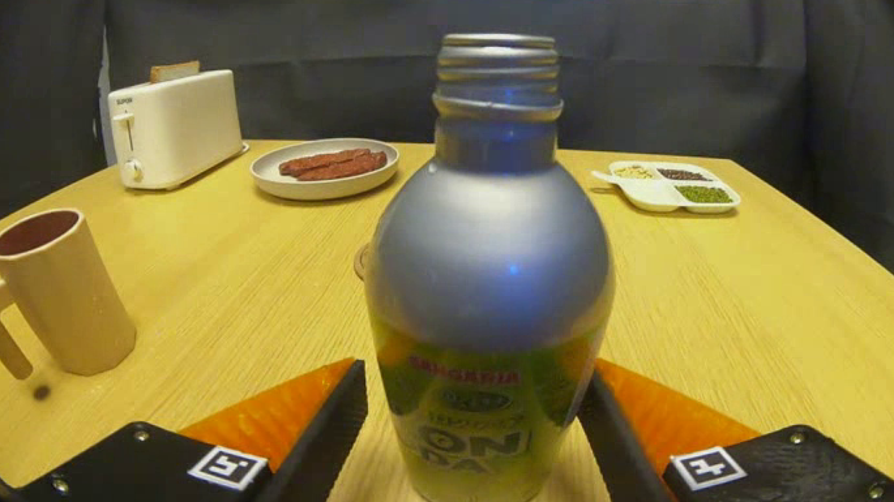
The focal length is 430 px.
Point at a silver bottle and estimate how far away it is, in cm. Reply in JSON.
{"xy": [488, 274], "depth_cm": 8.2}
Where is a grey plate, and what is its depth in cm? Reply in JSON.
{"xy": [286, 185], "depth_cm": 44.3}
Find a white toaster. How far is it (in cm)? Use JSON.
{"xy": [175, 127], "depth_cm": 50.2}
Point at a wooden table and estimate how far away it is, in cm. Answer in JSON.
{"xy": [782, 312], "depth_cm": 24.3}
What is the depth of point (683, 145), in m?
0.745
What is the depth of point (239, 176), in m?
0.572
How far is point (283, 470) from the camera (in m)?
0.071
